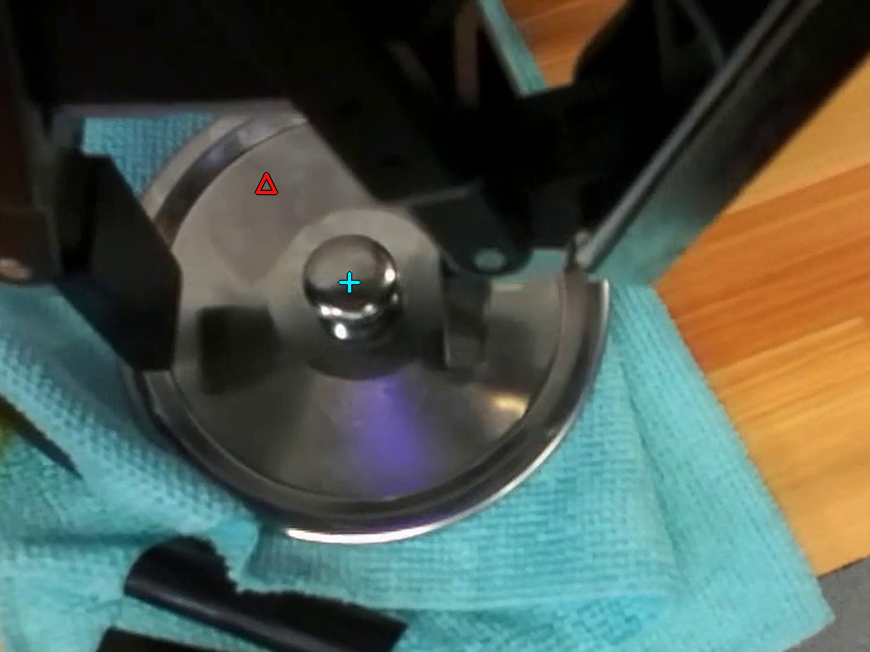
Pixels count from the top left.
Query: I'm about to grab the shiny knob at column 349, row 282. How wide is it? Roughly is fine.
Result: around 18 millimeters
